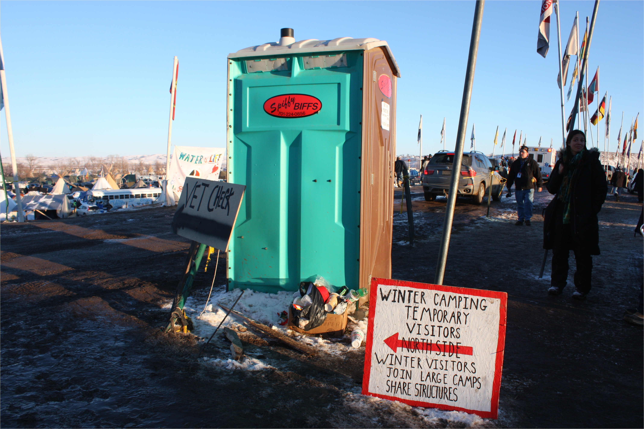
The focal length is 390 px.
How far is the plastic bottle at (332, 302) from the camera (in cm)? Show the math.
Endpoints: (337, 293), (327, 311)
Real span ~ 19.7 cm
Apparent span = sqrt((337 - 327)**2 + (311 - 293)**2) = 21 px
Distance from the camera = focal length * real span / apparent span = 390 * 19.7 / 21 = 365.9 cm
